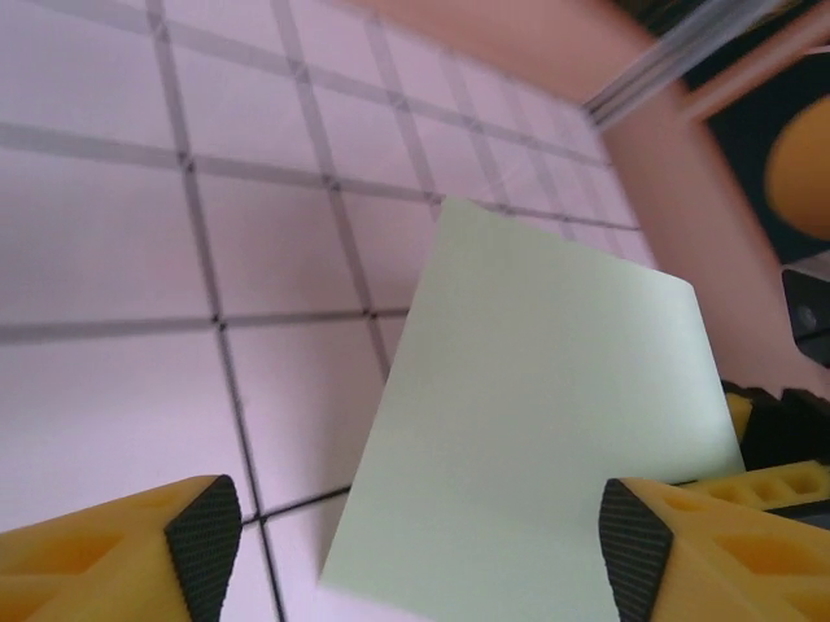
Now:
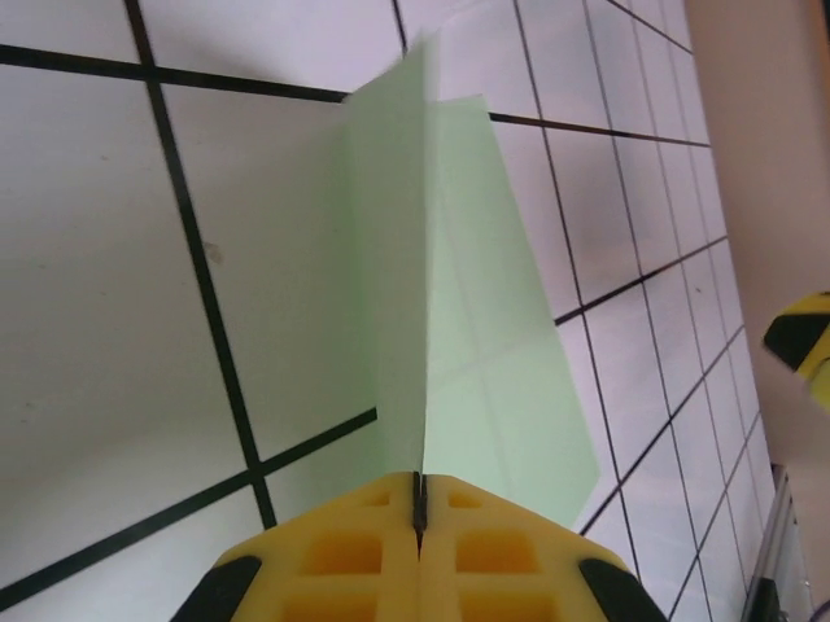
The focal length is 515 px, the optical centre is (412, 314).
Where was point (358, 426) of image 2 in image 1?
[323, 500]
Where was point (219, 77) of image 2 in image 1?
[251, 318]
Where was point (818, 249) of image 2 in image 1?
[795, 375]
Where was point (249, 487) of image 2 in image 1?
[256, 525]
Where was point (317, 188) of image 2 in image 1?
[302, 367]
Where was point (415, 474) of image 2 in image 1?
on the gripper
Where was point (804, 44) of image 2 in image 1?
[731, 214]
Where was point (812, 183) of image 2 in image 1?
[771, 318]
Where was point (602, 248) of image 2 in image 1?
hidden
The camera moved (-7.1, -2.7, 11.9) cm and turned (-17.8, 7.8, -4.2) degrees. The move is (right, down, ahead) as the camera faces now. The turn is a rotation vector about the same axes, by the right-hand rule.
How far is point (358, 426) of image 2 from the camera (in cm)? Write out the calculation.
Match in image 1: (323, 500)
Lens distortion: small
Corrected for the turn = (323, 500) rotated by (17.8, -7.8, 4.2) degrees = (248, 326)
Shift in x = 248 - 358 = -110 px
Pixels from centre = 248 - 412 = -164 px
Depth = (focal length * move right - pixels from centre * move ahead) / shift = (515 * (-7.1) - (-164) * 11.9) / (-110) = (-3656.5 - (-1951.6)) / (-110) = -1704.9 / (-110) = 15.5 cm
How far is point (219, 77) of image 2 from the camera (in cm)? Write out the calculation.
Match in image 1: (251, 318)
Lens distortion: small
Corrected for the turn = (251, 318) rotated by (17.8, -7.8, 4.2) degrees = (165, 132)
Shift in y = 132 - 77 = 55 px
Pixels from centre = 132 - 314 = -182 px
Depth = (focal length * move down - pixels from centre * move ahead) / shift = (515 * (-2.7) - (-182) * 11.9) / 55 = (-1390.5 - (-2165.8)) / 55 = 775.3 / 55 = 14.1 cm
